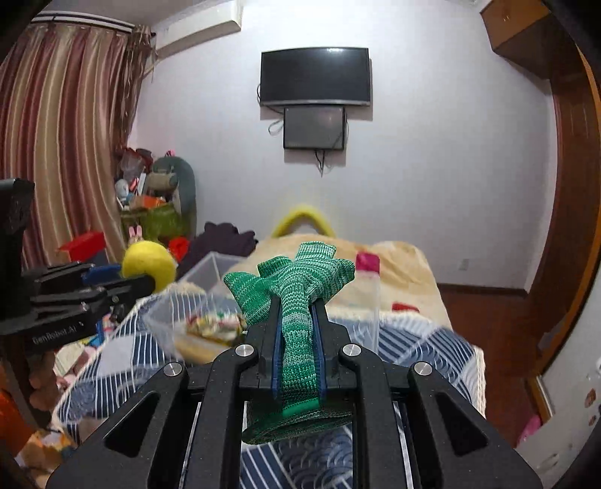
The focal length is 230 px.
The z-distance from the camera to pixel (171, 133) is five feet.
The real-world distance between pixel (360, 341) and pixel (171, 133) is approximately seven feet.
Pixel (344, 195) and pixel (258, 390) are five feet apart.
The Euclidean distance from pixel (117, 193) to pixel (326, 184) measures six feet.
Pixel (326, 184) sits five feet from the camera.
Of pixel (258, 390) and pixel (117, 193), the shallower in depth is pixel (258, 390).
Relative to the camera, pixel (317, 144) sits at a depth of four feet.
